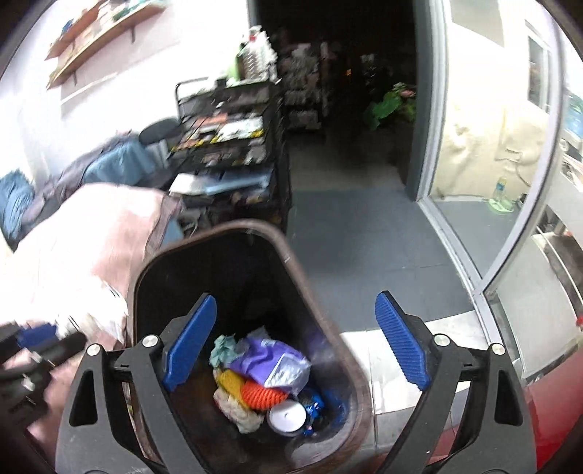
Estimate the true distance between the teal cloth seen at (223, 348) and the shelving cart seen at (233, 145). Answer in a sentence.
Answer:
They're about 53.9 cm apart.
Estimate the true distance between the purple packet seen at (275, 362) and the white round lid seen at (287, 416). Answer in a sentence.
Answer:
They're about 11.4 cm apart.
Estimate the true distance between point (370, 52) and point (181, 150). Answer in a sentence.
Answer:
They're about 309.8 cm apart.
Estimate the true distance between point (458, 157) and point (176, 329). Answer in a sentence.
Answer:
They're about 163.7 cm apart.
